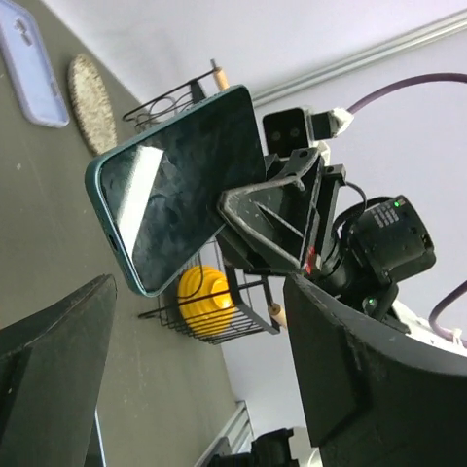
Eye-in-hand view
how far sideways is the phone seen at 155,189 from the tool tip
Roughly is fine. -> The horizontal offset in the image from the tool tip to the phone seen at 155,189 is 2 cm left.
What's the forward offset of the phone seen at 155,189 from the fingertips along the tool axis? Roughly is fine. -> The remaining forward travel before the fingers are even with the phone seen at 155,189 is 5 cm.
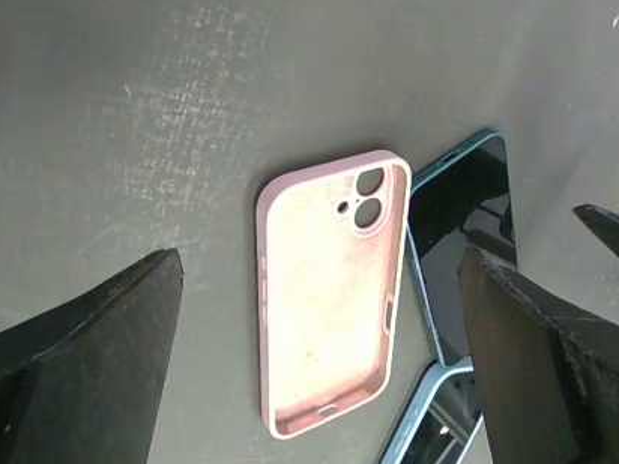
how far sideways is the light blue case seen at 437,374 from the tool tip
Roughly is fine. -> The horizontal offset in the image from the tool tip to the light blue case seen at 437,374 is 8 cm right.
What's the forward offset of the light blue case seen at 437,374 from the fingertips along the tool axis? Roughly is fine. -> The remaining forward travel before the fingers are even with the light blue case seen at 437,374 is 7 cm.
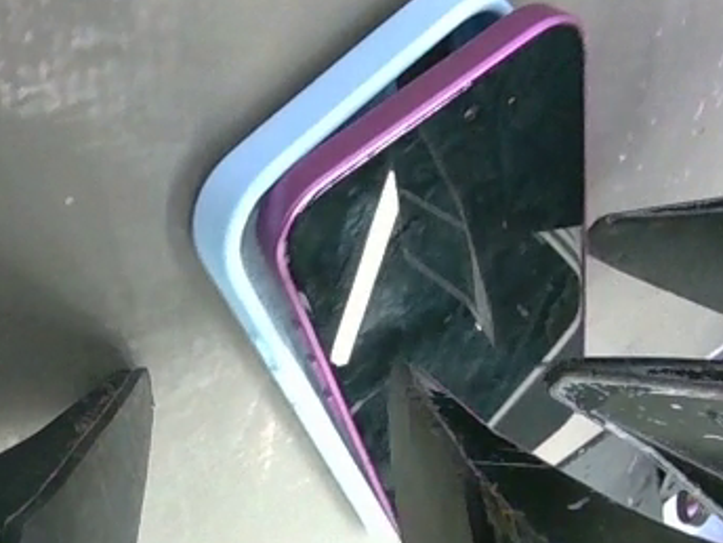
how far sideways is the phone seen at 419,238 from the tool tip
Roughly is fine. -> The horizontal offset in the image from the tool tip to the phone seen at 419,238 is 3 cm right.
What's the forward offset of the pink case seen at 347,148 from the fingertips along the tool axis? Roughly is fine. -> The remaining forward travel before the fingers are even with the pink case is 2 cm.
